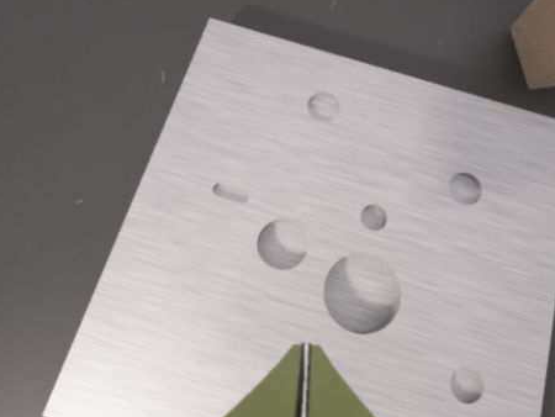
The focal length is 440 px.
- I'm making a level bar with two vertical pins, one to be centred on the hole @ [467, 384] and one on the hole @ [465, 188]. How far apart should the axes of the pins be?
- 8.6 cm
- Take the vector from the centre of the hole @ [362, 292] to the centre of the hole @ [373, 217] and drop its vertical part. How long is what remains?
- 3.4 cm
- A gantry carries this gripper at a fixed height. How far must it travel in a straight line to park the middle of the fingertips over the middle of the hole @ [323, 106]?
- 10.8 cm
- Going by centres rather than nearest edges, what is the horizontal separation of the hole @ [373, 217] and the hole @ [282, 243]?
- 4.4 cm
